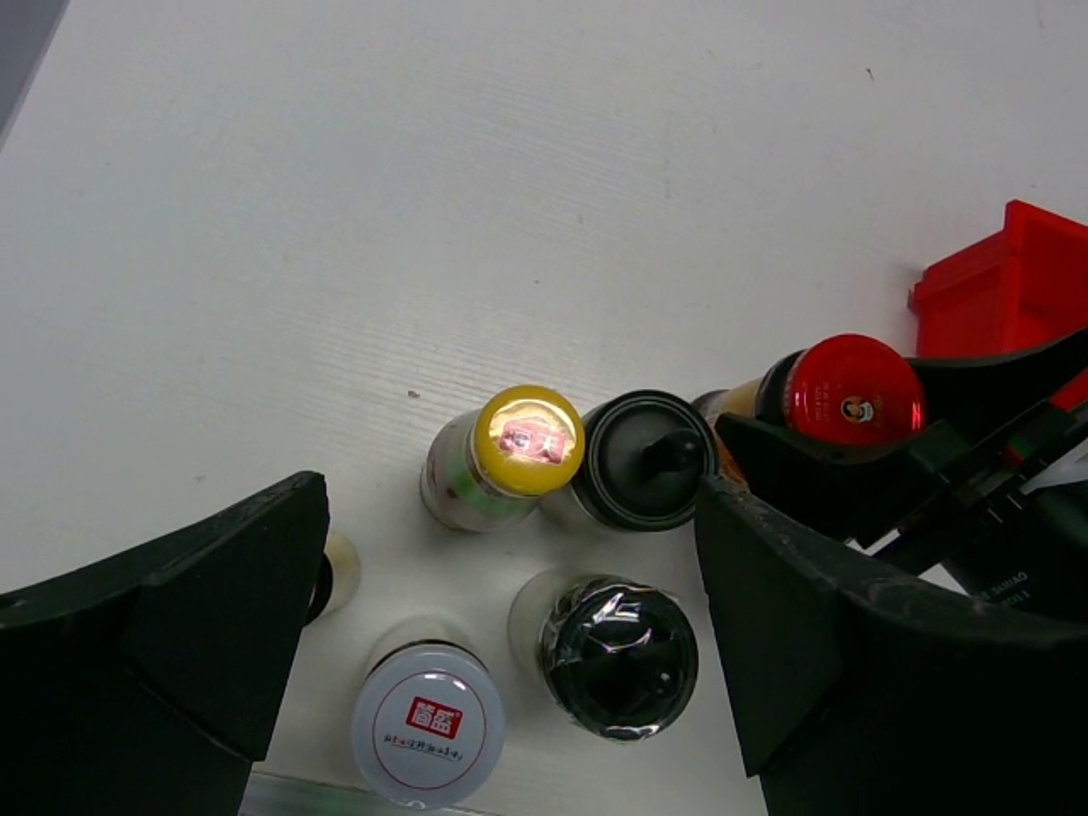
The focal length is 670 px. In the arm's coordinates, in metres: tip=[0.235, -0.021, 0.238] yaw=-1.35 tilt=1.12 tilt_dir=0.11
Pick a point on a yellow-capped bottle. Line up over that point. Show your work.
Yellow-capped bottle: at (512, 451)
Going straight down, the gripper lands at: (431, 534)
Error right in the image ~ 0.009 m
Error up in the image ~ 0.015 m
Image right, in the arm's axes = (cos(yaw), sin(yaw)) = (cos(-1.35), sin(-1.35)) = (0.219, -0.976)
Image up, in the arm's axes = (-sin(yaw), cos(yaw)) = (0.976, 0.219)
Move = error right * image right + error up * image up = 0.009 * (0.219, -0.976) + 0.015 * (0.976, 0.219) = (0.017, -0.005) m
New position = tip + move = (0.235, -0.021) + (0.017, -0.005) = (0.252, -0.026) m
Distance to move = sqrt(0.017**2 + (-0.005)**2) = 0.018 m
Lined up already (within 0.02 m)? 0.018 < 0.02, so yes
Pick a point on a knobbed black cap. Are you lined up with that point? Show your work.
Knobbed black cap: at (651, 446)
Going straight down, the gripper lands at: (431, 534)
Error right in the image ~ 0.079 m
Error up in the image ~ 0.032 m
Image right, in the arm's axes = (cos(yaw), sin(yaw)) = (cos(-1.35), sin(-1.35)) = (0.219, -0.976)
Image up, in the arm's axes = (-sin(yaw), cos(yaw)) = (0.976, 0.219)
Move = error right * image right + error up * image up = 0.079 * (0.219, -0.976) + 0.032 * (0.976, 0.219) = (0.049, -0.070) m
New position = tip + move = (0.235, -0.021) + (0.049, -0.070) = (0.284, -0.091) m
Distance to move = sqrt(0.049**2 + (-0.070)**2) = 0.085 m
Lined up (within 0.02 m)? 0.085 >= 0.02, so no
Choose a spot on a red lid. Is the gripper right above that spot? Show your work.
Red lid: at (852, 390)
Going straight down, the gripper lands at: (431, 534)
Error right in the image ~ 0.160 m
Error up in the image ~ 0.054 m
Image right, in the arm's axes = (cos(yaw), sin(yaw)) = (cos(-1.35), sin(-1.35)) = (0.219, -0.976)
Image up, in the arm's axes = (-sin(yaw), cos(yaw)) = (0.976, 0.219)
Move = error right * image right + error up * image up = 0.160 * (0.219, -0.976) + 0.054 * (0.976, 0.219) = (0.088, -0.144) m
New position = tip + move = (0.235, -0.021) + (0.088, -0.144) = (0.323, -0.165) m
Distance to move = sqrt(0.088**2 + (-0.144)**2) = 0.169 m
Lined up (within 0.02 m)? 0.169 >= 0.02, so no
